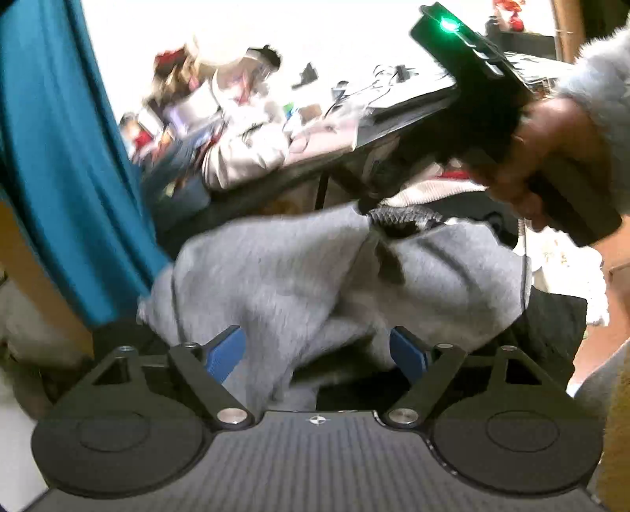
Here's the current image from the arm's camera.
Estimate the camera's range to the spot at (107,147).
40 centimeters
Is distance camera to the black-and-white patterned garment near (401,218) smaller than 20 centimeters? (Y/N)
N
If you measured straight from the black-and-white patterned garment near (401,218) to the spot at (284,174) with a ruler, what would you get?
36 centimeters
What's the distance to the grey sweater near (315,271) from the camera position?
22 centimeters
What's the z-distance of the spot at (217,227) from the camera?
56 centimeters
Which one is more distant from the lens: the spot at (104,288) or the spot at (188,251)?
the spot at (104,288)
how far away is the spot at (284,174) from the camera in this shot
59 centimeters
